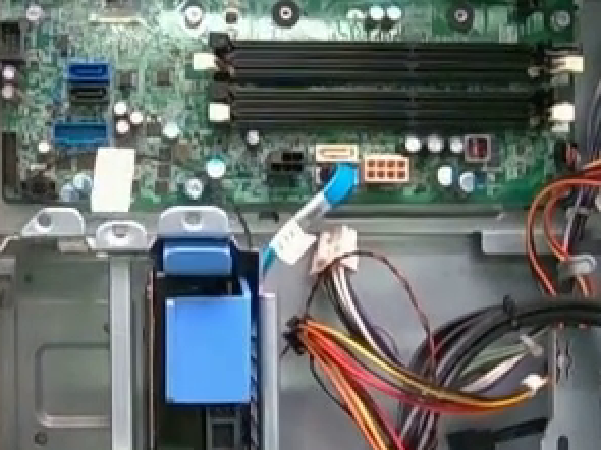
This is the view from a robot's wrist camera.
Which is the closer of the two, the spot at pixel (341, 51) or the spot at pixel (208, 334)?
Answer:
the spot at pixel (208, 334)
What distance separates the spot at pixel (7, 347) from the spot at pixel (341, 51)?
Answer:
19.2cm
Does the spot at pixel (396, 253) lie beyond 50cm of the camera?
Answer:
no
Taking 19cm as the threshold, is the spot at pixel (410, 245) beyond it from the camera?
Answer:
yes
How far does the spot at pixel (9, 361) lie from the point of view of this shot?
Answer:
33.8cm
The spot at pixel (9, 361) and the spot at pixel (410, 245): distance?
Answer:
18.4cm
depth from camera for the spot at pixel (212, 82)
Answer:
32.7cm
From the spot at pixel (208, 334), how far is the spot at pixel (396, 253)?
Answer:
17.7cm
